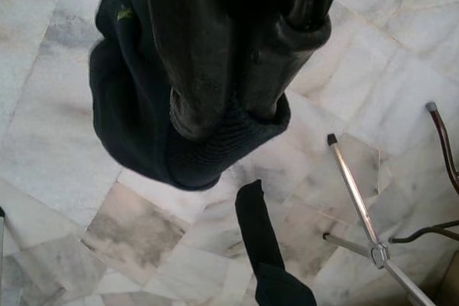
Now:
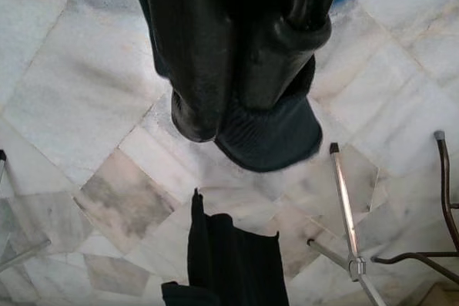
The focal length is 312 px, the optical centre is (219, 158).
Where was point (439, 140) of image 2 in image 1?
[432, 112]
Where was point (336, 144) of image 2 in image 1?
[332, 135]
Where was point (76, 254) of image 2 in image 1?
[94, 296]
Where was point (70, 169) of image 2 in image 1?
[72, 212]
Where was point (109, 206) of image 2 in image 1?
[119, 241]
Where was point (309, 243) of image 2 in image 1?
[325, 237]
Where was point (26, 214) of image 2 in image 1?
[35, 266]
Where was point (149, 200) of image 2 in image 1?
[158, 226]
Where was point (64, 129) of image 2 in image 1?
[59, 174]
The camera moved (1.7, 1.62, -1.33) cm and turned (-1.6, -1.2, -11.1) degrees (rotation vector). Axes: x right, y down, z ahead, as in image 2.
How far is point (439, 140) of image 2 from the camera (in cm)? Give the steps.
In image 1: (432, 112)
Lens distortion: small
Without the rotation = (432, 112) rotated by (1.6, 1.2, 11.1) degrees = (448, 146)
Parallax in x = 448 - 439 = 9 px, too small to triangulate
Depth by eye ≈ 95.8 cm
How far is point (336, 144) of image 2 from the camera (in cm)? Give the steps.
In image 1: (332, 135)
Lens distortion: small
Without the rotation = (332, 135) rotated by (1.6, 1.2, 11.1) degrees = (343, 149)
Parallax in x = 343 - 336 = 7 px, too small to triangulate
Depth by eye ≈ 96.3 cm
